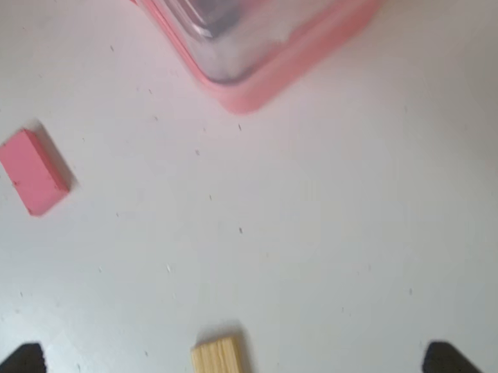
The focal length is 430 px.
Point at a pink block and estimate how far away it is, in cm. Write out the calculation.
Position in the image: (35, 178)
Endpoints: (11, 138), (52, 206)
Size in the image = sqrt((52 - 11)^2 + (206 - 138)^2) = 79 px
Actual size ≈ 6.3 cm
Distance = focal length * actual size / size in the image = 430 * 6.3 / 79 = 34.3 cm
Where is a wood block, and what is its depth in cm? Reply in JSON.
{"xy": [215, 357], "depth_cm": 29.1}
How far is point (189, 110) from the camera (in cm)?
34.4
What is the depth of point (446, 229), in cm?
29.8
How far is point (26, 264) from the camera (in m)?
0.33
